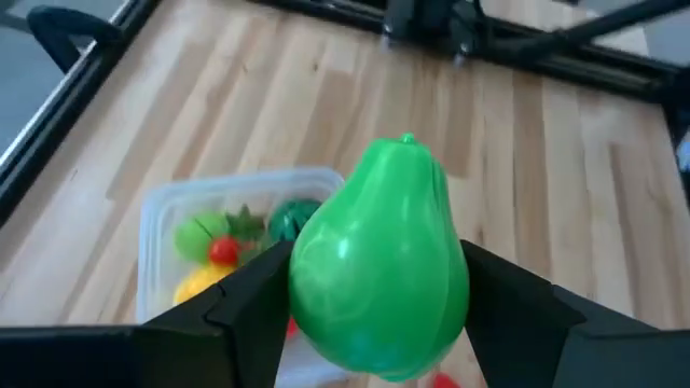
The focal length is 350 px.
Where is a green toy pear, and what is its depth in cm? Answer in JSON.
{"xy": [376, 268], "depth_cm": 7.6}
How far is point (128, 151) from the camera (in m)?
0.364
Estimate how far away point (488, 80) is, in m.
0.475
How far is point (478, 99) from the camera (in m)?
0.458
